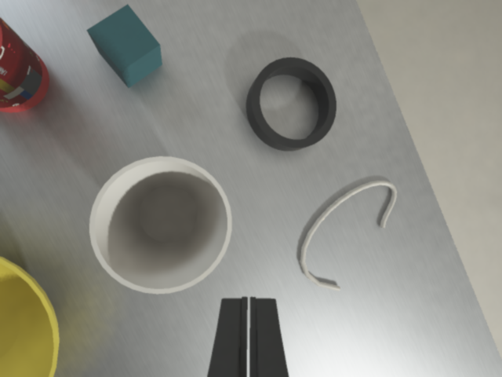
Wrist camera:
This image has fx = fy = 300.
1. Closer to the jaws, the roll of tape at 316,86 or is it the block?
the block
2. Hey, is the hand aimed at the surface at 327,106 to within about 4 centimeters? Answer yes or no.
no
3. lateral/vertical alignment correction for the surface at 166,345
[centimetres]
left: 8.2 centimeters, down: 19.4 centimeters
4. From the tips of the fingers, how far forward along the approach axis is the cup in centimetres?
16.7 centimeters
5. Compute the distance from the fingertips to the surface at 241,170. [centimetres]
22.2 centimeters
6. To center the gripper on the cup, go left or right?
left
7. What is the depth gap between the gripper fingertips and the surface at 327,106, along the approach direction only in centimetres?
25.2 centimeters
